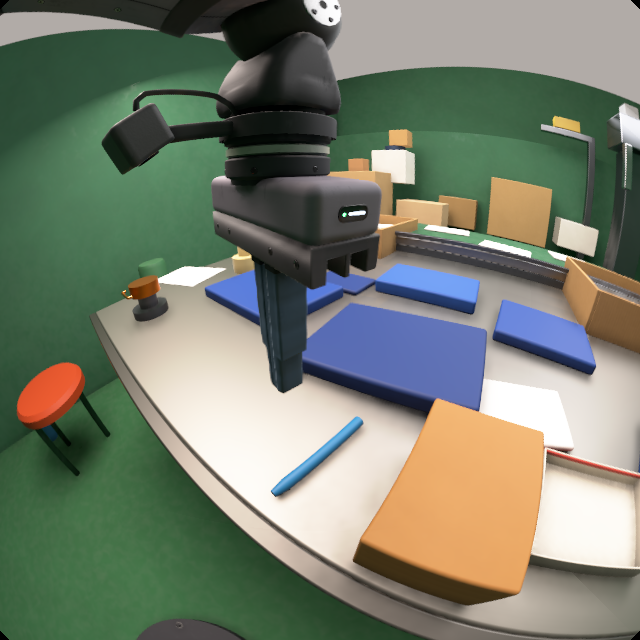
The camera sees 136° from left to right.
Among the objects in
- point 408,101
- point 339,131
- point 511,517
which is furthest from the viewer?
point 339,131

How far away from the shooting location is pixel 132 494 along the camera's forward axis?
0.81 metres

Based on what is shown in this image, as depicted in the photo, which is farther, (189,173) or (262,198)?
(189,173)

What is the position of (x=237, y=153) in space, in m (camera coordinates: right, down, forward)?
(-0.043, -0.087, 0.118)

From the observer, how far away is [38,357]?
3.241 feet

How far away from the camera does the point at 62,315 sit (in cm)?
110.5

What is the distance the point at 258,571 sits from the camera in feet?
2.00

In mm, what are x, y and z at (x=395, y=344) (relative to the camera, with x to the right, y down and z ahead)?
(136, 44, 471)

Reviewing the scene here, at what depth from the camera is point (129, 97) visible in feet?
3.19

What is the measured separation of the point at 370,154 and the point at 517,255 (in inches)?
81.44

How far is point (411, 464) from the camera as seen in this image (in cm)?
20.4

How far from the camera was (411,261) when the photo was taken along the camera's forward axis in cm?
107.5

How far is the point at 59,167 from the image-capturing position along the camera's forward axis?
2.714ft

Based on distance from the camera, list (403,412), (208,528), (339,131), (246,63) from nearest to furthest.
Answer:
1. (246,63)
2. (403,412)
3. (208,528)
4. (339,131)

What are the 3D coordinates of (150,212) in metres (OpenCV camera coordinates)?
(-1.124, -0.713, 1.440)

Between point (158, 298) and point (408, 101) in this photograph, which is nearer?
point (158, 298)

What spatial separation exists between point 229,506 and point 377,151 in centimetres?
235.0

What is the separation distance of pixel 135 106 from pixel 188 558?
1.17 meters

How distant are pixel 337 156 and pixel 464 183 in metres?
1.38

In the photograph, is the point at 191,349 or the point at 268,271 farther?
the point at 191,349

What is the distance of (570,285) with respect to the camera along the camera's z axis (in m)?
0.69

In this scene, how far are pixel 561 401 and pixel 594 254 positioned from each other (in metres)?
2.30

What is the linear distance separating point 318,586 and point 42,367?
1.93m
